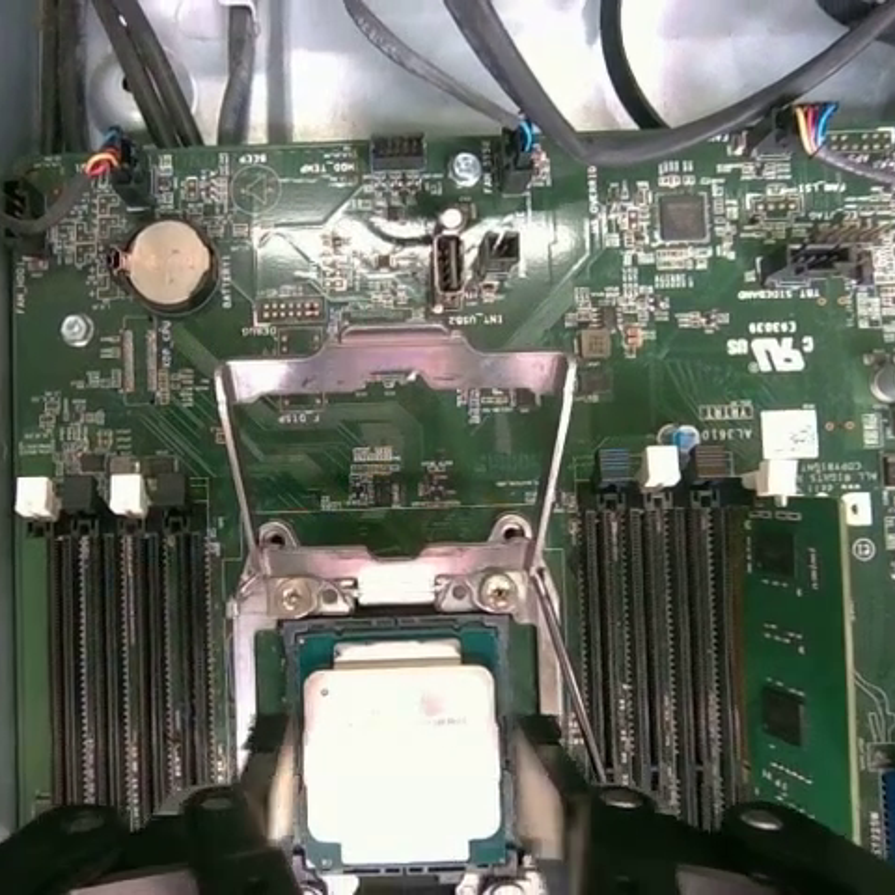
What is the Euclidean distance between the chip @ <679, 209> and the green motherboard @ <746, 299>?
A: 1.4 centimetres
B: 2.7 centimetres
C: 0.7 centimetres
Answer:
B: 2.7 centimetres
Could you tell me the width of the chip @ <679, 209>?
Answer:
1.2 centimetres
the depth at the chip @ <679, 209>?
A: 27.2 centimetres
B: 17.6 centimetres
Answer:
B: 17.6 centimetres
